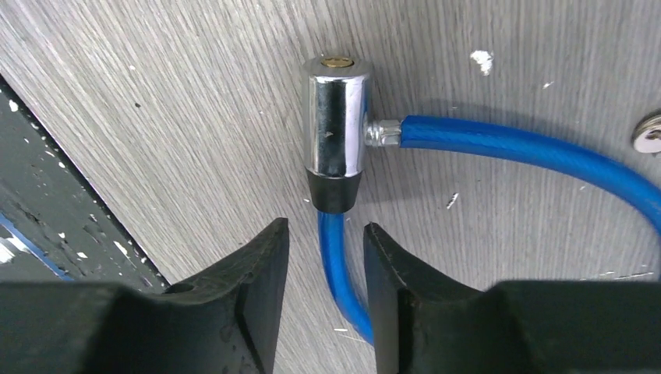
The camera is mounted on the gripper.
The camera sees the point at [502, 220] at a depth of 16.6 cm.
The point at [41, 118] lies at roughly 15.1 cm from the camera.
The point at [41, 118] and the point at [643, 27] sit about 24.2 cm from each other.
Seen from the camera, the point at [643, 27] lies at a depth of 11.4 cm.
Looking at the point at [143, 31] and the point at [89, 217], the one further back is the point at [89, 217].
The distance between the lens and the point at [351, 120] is 11.8 cm.
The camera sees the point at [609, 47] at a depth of 11.8 cm.
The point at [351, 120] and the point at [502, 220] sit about 9.9 cm from each other.
